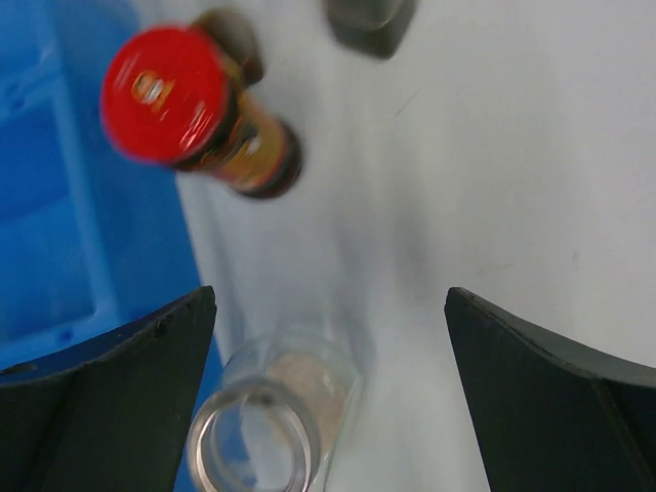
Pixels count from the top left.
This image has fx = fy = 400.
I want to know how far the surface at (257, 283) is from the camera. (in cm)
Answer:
31.0 centimetres
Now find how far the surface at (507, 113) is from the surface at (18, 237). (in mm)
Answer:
430 millimetres
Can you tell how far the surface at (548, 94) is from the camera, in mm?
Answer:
266 millimetres
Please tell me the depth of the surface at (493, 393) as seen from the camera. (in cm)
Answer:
10.6 centimetres
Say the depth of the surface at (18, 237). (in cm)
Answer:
36.9 centimetres
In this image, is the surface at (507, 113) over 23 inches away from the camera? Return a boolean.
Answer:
false
